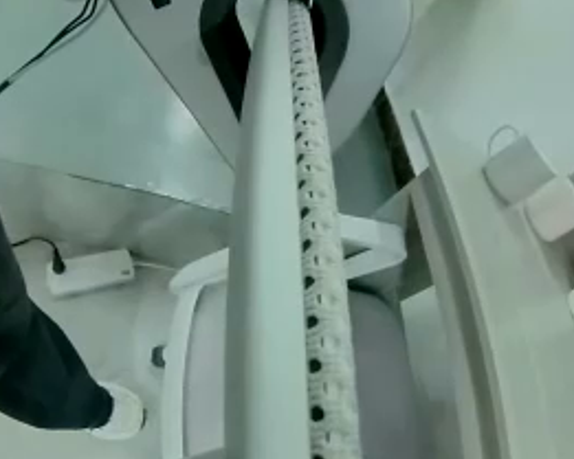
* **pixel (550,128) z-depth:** 27.0 in.
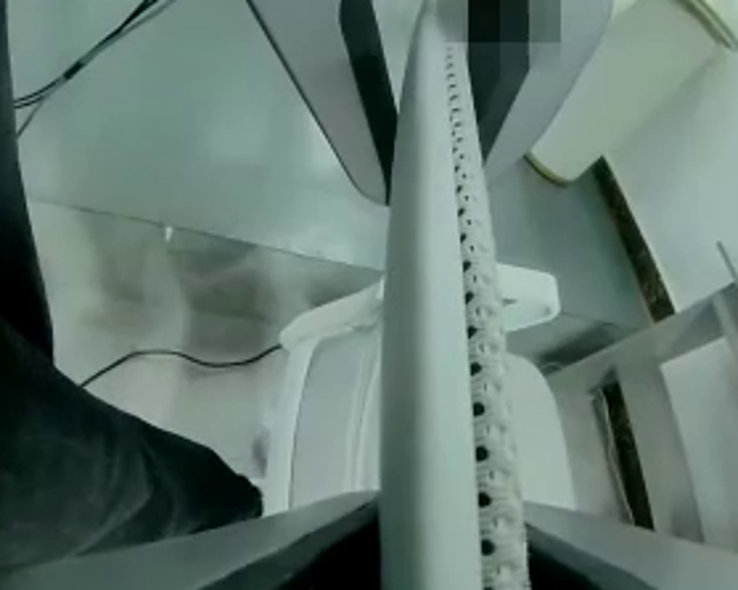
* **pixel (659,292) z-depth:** 44.1 in.
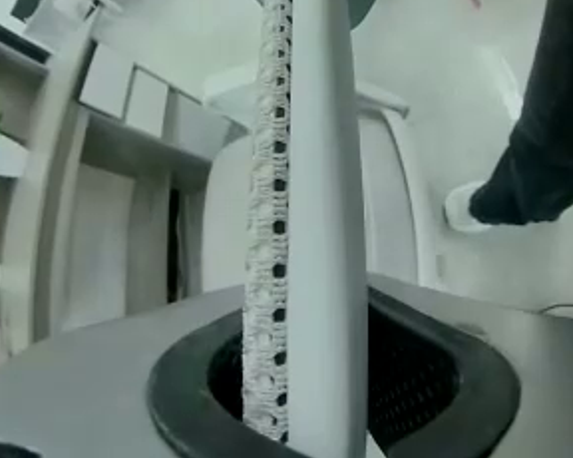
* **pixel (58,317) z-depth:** 22.6 in.
